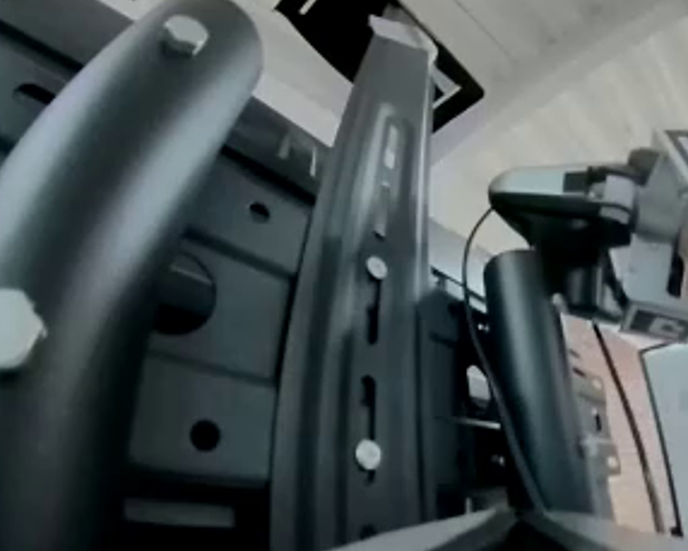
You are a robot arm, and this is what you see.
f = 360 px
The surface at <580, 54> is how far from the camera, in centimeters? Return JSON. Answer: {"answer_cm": 104.3}
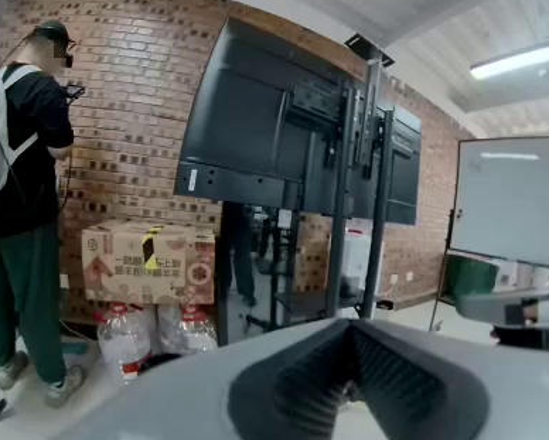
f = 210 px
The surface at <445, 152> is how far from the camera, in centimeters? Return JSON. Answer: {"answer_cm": 193.1}
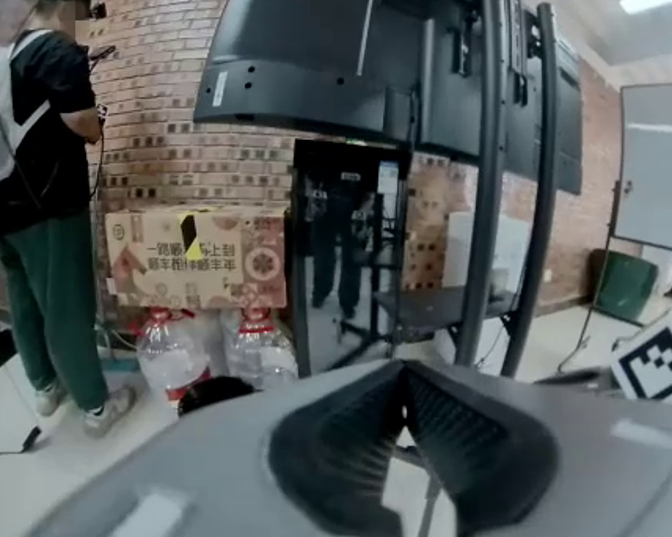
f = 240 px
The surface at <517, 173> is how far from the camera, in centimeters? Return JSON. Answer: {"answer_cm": 44.7}
